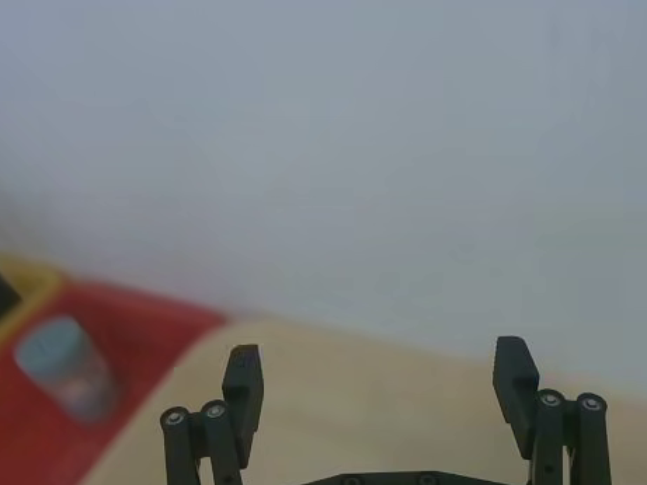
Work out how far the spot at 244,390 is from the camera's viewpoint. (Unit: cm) Approximately 15.5 cm
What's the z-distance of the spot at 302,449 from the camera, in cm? Approximately 39.1 cm
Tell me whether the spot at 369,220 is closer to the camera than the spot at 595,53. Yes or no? No
